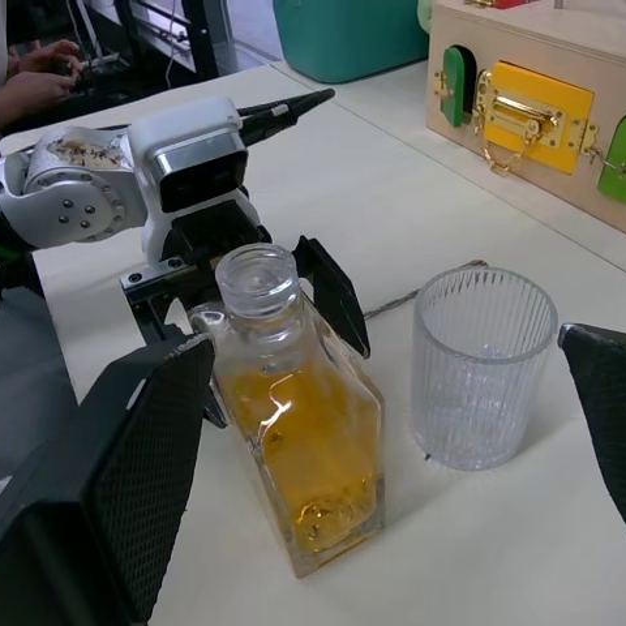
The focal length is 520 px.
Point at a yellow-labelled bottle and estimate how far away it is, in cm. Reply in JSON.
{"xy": [304, 407], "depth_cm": 18.9}
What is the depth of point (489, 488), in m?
0.278
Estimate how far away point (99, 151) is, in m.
0.290
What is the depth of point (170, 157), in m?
0.217
